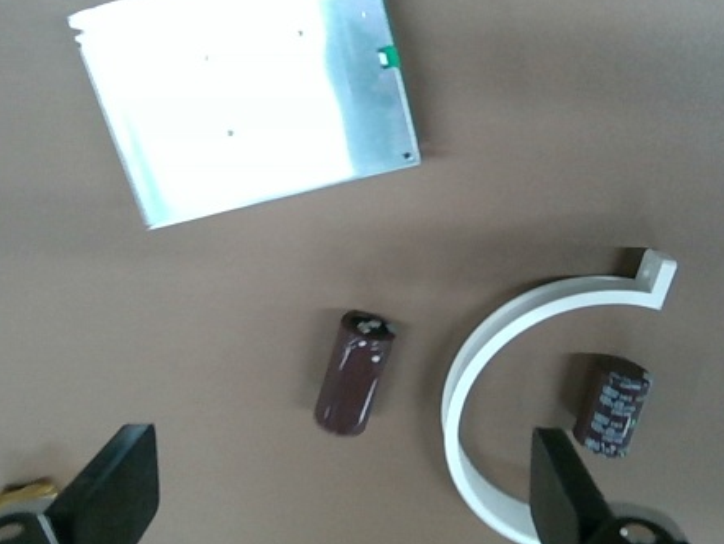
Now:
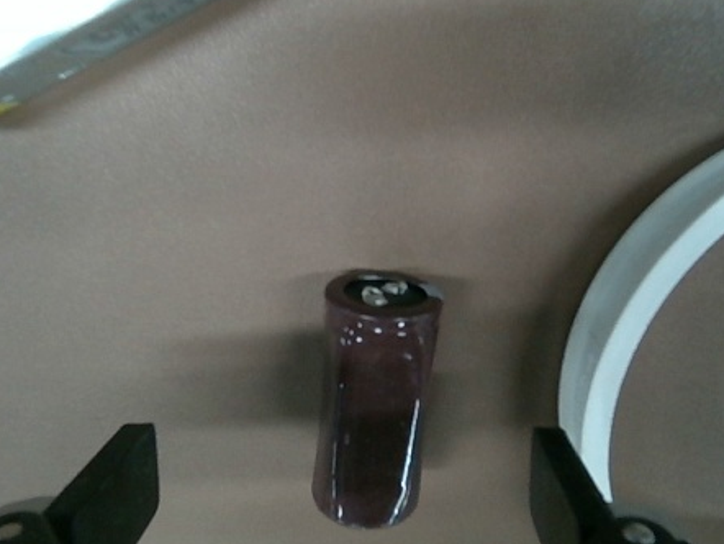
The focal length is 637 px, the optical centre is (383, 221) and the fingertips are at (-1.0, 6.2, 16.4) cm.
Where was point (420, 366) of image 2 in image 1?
[379, 364]
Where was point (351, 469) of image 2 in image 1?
[336, 407]
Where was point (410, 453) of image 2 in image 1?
[366, 405]
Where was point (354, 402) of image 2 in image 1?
[345, 376]
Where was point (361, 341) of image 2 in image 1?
[353, 348]
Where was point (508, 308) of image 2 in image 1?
[427, 342]
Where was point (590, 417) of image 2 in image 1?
[452, 402]
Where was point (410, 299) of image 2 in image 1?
[380, 331]
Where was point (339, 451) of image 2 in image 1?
[332, 397]
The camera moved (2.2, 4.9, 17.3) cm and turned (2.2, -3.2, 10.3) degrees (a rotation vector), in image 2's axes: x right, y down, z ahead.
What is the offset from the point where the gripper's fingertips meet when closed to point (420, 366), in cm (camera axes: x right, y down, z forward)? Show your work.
Same point in image 1: (379, 364)
Lens distortion: small
Without the rotation = (379, 364) rotated by (-2.2, 3.2, -10.3) degrees = (443, 385)
Disparity in x = 443 - 420 = 23 px
Pixels from centre = 443 - 383 = 60 px
Depth = (focal length * move right - pixels from centre * move ahead) / disparity = (637 * 2.2 - 60 * 17.3) / 23 = (1401.4 - 1038) / 23 = 363.4 / 23 = 15.8 cm
Right of the camera = (x - centre x) * depth / focal length = (420 - 383) * 15.8 / 637 = 0.9 cm
Down from the camera = (y - centre y) * depth / focal length = (366 - 221) * 15.8 / 637 = 3.6 cm
From the fingertips = (right, down, depth) - fingertips = (0.9, 3.6, 15.8) - (-1.0, 6.2, 16.4) = (1.9, -2.6, -0.6) cm
Between the fingers? no
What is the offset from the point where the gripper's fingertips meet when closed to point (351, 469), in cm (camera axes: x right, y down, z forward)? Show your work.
Same point in image 1: (336, 407)
Lens distortion: small
Without the rotation = (336, 407) rotated by (-2.2, 3.2, -10.3) degrees = (408, 436)
Disparity in x = 408 - 351 = 57 px
Pixels from centre = 408 - 383 = 25 px
Depth = (focal length * move right - pixels from centre * move ahead) / disparity = (637 * 2.2 - 25 * 17.3) / 57 = (1401.4 - 432.5) / 57 = 968.9 / 57 = 17.0 cm
Right of the camera = (x - centre x) * depth / focal length = (351 - 383) * 17.0 / 637 = -0.9 cm
Down from the camera = (y - centre y) * depth / focal length = (469 - 221) * 17.0 / 637 = 6.6 cm
From the fingertips = (right, down, depth) - fingertips = (-0.9, 6.6, 17.0) - (-1.0, 6.2, 16.4) = (0.1, 0.4, 0.6) cm
Between the fingers? maybe
